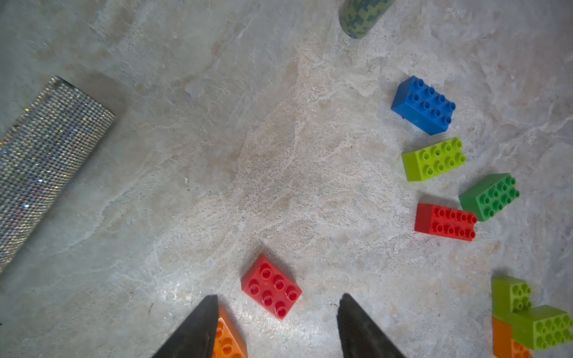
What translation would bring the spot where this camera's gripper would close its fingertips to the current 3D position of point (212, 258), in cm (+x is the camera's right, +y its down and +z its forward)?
(-6.1, 1.0, 8.7)

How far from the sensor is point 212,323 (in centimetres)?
8.5

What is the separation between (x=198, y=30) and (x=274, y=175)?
14.2cm

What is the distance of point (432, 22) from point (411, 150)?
0.494ft

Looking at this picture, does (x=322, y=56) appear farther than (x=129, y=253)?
Yes

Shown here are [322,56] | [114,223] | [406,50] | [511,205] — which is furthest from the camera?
[511,205]

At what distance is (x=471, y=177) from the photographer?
25.4cm

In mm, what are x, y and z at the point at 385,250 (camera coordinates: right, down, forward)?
(120, 66, 223)

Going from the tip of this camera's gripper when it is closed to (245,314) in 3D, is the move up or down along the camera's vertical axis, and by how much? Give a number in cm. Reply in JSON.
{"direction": "down", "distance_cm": 6.1}

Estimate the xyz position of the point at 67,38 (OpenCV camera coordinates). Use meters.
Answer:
(-0.169, -0.113, 0.161)

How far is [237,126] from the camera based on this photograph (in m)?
0.190

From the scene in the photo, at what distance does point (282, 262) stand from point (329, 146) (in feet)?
0.396

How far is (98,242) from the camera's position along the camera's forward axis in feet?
0.535

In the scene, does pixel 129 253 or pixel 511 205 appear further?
pixel 511 205

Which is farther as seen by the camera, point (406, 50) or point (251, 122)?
point (406, 50)

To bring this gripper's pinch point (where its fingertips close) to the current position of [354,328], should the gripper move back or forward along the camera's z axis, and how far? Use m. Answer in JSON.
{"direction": "back", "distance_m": 0.022}

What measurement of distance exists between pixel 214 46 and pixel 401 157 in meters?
0.225

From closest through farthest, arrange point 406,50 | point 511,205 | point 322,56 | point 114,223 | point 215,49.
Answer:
1. point 114,223
2. point 215,49
3. point 322,56
4. point 406,50
5. point 511,205

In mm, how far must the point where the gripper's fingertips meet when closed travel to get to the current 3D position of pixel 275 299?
92

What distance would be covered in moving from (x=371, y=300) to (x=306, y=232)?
10.3 centimetres

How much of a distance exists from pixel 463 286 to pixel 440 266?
4.3 cm

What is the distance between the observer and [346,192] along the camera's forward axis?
0.214 meters

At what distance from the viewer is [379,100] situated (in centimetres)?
22.5

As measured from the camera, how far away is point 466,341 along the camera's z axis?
246 mm

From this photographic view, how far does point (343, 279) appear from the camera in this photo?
0.211 metres

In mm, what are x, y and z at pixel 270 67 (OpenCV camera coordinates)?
(-8, -111, 198)

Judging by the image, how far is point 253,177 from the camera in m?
0.192
